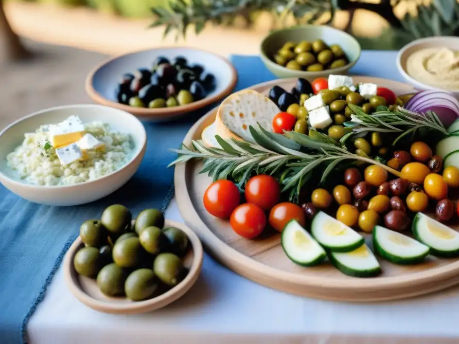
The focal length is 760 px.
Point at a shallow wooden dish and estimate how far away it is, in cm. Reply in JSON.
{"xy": [126, 304], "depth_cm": 63.7}
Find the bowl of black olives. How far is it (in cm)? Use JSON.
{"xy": [161, 82], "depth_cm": 89.9}
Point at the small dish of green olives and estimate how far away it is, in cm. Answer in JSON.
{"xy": [131, 261], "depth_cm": 65.0}
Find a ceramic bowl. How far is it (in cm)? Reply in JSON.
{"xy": [145, 58], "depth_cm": 97.8}
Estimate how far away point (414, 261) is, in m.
0.676
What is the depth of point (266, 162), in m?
0.739
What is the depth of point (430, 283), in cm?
66.8
